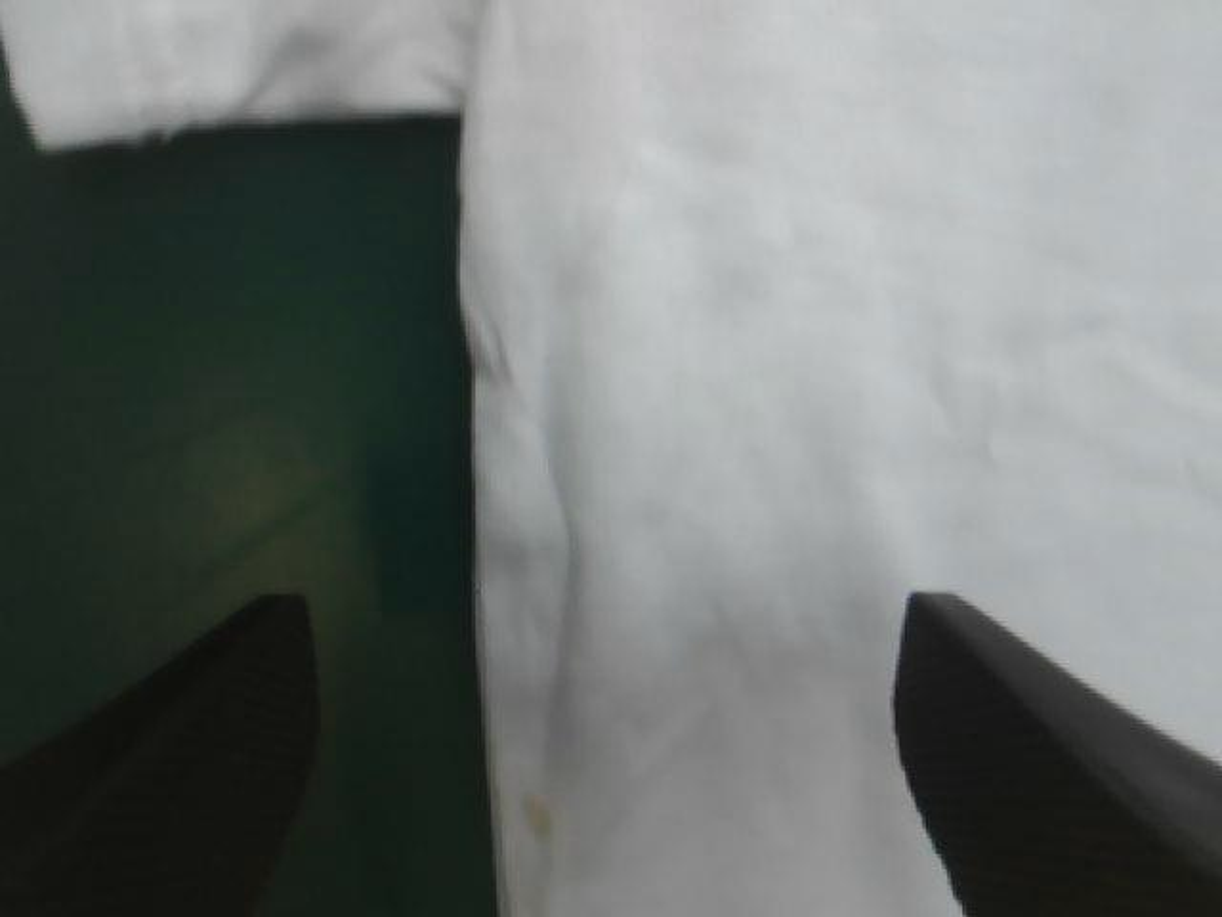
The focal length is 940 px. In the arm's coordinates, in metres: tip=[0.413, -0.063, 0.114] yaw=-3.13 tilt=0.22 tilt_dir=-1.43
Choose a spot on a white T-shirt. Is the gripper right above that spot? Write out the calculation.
White T-shirt: pixel (842, 287)
Where the gripper would land: (618, 573)
Gap right in the picture: about 0.037 m
Gap up in the picture: about 0.045 m
Picture right, in the arm's axes = (cos(yaw), sin(yaw)) = (cos(-3.13), sin(-3.13)) = (-1.000, -0.012)
Picture up, in the arm's axes = (-sin(yaw), cos(yaw)) = (0.012, -1.000)
Move = gap right * picture right + gap up * picture up = 0.037 * (-1.000, -0.012) + 0.045 * (0.012, -1.000) = (-0.036, -0.045) m
Goal = tip + move = (0.413, -0.063) + (-0.036, -0.045) = (0.377, -0.108) m
Distance to move = sqrt((-0.036)^2 + (-0.045)^2) = 0.058 m
Lined up (within 0.02 m)? 0.058 >= 0.02, so no
